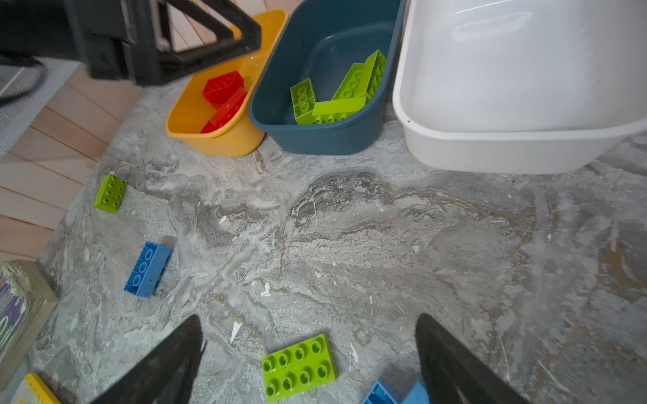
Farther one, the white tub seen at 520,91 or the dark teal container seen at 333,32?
The dark teal container
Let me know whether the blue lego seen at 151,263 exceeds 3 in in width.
No
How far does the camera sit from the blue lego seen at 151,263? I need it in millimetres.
Roughly 310 mm
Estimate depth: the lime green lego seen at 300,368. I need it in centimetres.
Roughly 19.6 cm
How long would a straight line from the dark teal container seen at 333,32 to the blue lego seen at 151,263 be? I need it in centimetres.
Roughly 43.0 cm
